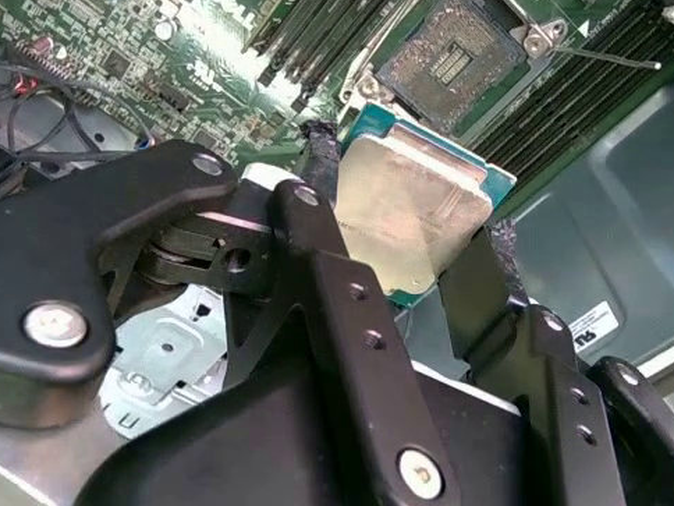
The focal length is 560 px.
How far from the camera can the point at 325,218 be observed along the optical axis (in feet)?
0.349

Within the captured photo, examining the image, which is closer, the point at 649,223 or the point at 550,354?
the point at 550,354

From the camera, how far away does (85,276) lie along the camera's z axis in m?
0.070

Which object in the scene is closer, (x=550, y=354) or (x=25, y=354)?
(x=25, y=354)

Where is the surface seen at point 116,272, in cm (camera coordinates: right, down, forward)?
(-3.4, 0.3, 8.6)

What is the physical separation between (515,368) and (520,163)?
0.219 meters

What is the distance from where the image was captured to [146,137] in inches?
11.90

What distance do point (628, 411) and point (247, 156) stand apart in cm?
25.3

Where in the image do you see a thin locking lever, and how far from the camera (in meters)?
(612,59), 0.268 meters

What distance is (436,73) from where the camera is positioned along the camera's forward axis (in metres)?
0.278

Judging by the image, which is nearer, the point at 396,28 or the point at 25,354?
the point at 25,354

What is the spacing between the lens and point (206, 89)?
0.967 feet

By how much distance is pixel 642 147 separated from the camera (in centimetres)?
27.0

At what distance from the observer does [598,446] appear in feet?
0.273

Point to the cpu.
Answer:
[405, 211]

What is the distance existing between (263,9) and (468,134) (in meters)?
0.123

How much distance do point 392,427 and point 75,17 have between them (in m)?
0.288

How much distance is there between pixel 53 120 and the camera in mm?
310

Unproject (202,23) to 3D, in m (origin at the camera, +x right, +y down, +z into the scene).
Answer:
(-0.067, -0.114, 0.275)
